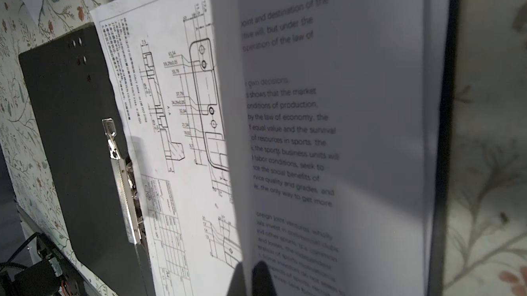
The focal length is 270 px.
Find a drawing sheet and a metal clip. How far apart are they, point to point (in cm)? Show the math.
Drawing sheet: pixel (154, 26), depth ≈ 16.9 cm
Metal clip: pixel (118, 164), depth ≈ 23.3 cm
Gap in the image plane ≈ 10.7 cm
Depth gap = 23.3 − 16.9 = 6.4 cm
Straight-line distance = √(gap in the image plane² + depth gap²) = √(10.7² + 6.4²) = 12.5 cm
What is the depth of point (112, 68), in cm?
21.2
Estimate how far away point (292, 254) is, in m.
0.149
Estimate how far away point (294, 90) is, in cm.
12.3
